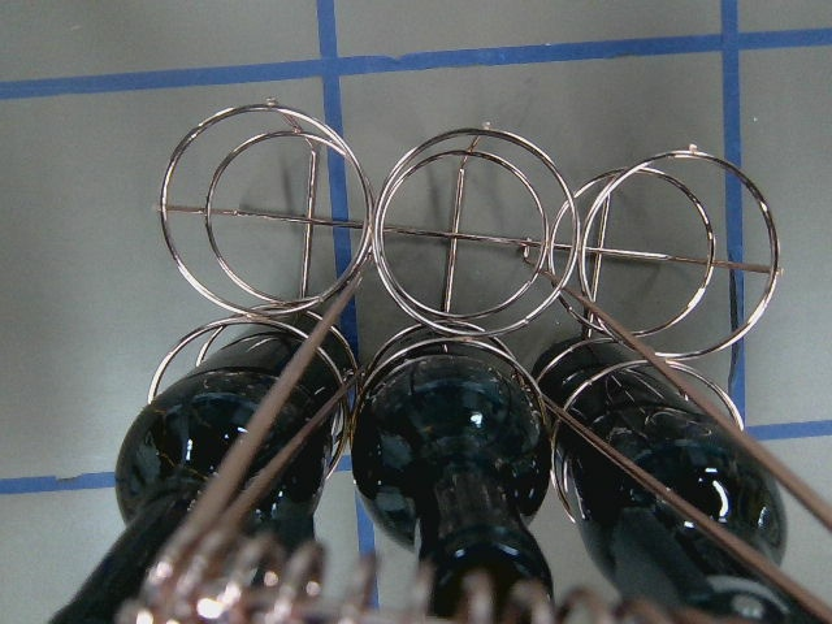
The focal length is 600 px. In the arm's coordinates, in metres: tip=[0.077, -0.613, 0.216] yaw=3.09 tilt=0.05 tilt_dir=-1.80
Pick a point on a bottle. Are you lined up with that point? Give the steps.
Bottle: at (177, 442)
Going straight down, the gripper lands at: (464, 533)
Offset right in the image ≈ -0.089 m
Offset up in the image ≈ 0.016 m
Image right, in the arm's axes = (cos(yaw), sin(yaw)) = (cos(3.09), sin(3.09)) = (-0.999, 0.052)
Image up, in the arm's axes = (-sin(yaw), cos(yaw)) = (-0.052, -0.999)
Move = offset right × image right + offset up × image up = -0.089 × (-0.999, 0.052) + 0.016 × (-0.052, -0.999) = (0.088, -0.021) m
Goal = tip + move = (0.077, -0.613) + (0.088, -0.021) = (0.165, -0.634) m
Distance to move = √(0.088² + (-0.021)²) = 0.090 m
Lined up (within 0.02 m)? 0.090 ≥ 0.02, so no
